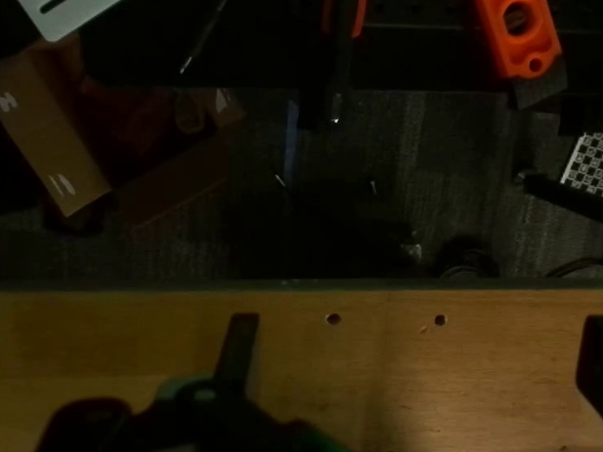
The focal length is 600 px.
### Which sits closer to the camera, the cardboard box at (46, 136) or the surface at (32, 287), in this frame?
The surface at (32, 287).

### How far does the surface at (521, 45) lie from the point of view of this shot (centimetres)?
42.1 centimetres.

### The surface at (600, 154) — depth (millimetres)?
1350 millimetres.

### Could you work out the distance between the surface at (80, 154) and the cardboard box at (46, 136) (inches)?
2.3 inches.

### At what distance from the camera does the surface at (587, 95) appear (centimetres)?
46.5 centimetres.

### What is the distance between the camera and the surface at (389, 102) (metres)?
1.303 metres.

